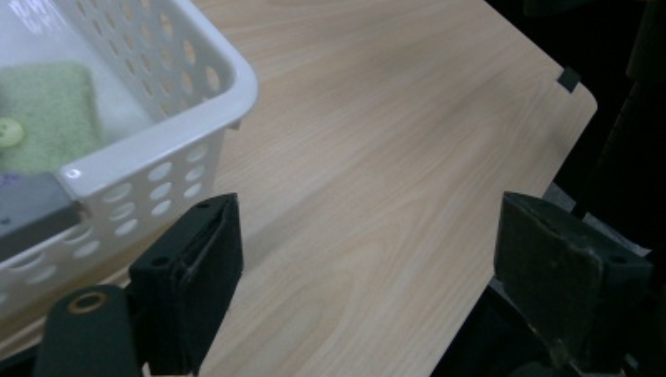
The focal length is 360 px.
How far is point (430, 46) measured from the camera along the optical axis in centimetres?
33.6

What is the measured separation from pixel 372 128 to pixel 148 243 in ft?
0.515

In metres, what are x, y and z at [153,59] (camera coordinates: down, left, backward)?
(-0.056, 0.078, -0.158)

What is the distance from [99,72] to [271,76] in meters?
0.099

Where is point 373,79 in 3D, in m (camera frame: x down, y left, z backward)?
(-0.085, -0.032, -0.282)

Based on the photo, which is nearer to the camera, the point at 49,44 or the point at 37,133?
the point at 37,133

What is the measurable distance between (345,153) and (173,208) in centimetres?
11.2

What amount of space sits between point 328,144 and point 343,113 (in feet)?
0.110

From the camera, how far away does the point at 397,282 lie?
0.197 m

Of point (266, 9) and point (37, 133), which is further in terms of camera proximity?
point (266, 9)

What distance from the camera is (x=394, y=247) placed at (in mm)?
208

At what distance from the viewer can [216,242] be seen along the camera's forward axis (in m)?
0.075

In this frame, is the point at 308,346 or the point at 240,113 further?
the point at 308,346

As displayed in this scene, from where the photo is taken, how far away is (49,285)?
137mm

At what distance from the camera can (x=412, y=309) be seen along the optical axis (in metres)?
0.192

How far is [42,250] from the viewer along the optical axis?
0.377 feet

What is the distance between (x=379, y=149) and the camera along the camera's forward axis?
24.4 centimetres
